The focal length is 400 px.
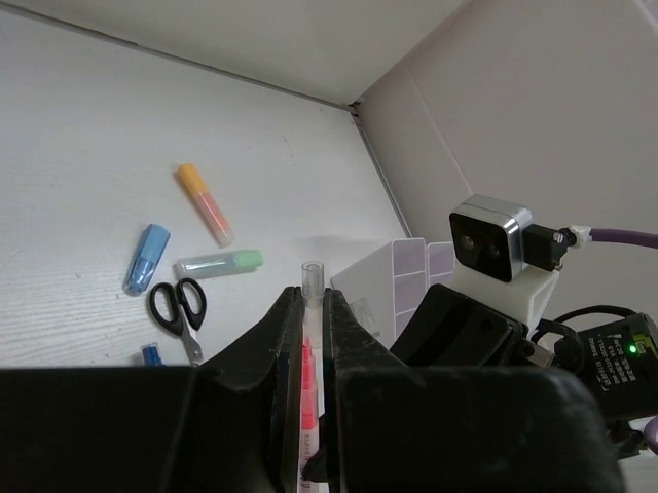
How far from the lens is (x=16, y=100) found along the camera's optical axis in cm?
42.1

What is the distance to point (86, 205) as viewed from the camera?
16.75 inches

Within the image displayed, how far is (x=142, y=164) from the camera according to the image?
49.3cm

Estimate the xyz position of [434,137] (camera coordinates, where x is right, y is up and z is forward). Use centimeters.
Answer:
(22.7, 25.6, 89.2)

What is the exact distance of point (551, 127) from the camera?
2.427 ft

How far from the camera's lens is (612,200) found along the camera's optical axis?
27.25 inches

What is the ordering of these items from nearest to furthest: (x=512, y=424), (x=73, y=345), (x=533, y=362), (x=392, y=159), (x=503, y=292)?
(x=512, y=424), (x=533, y=362), (x=503, y=292), (x=73, y=345), (x=392, y=159)

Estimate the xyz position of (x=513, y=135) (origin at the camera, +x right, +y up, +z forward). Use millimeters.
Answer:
(356, 231, 785)

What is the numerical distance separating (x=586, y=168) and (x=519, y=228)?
62.3cm

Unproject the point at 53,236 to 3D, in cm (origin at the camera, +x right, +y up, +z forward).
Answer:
(-27.3, 1.5, 39.1)

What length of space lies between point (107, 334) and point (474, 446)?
429 millimetres

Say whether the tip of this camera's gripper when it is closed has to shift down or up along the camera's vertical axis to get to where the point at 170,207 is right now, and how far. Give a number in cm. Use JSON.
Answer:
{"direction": "up", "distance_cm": 7.1}

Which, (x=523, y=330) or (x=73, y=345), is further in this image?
(x=73, y=345)

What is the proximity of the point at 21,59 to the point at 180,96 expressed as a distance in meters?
0.190

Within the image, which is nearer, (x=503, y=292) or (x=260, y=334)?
(x=260, y=334)

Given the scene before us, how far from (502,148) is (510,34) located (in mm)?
215

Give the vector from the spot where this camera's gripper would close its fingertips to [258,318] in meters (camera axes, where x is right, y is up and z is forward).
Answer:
(-0.089, -0.070, 0.370)

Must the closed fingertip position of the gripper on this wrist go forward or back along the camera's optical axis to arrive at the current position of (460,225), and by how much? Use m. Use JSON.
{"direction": "forward", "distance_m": 0.084}

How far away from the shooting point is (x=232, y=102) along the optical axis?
26.11 inches

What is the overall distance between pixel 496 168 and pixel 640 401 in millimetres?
669

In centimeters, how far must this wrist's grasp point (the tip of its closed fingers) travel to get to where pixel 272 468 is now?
8.2

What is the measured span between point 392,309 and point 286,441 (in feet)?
1.639

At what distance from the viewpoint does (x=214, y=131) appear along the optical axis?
1.986ft

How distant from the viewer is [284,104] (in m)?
0.769

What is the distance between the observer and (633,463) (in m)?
0.426

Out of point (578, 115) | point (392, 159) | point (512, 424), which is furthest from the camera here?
point (392, 159)
